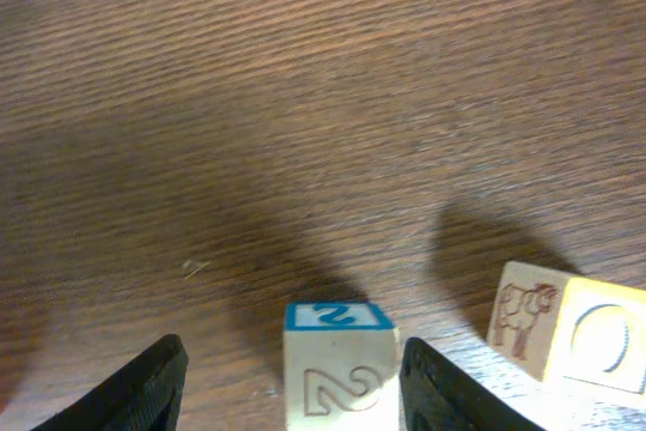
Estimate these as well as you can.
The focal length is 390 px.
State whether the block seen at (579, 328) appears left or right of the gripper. From what I can see, right.
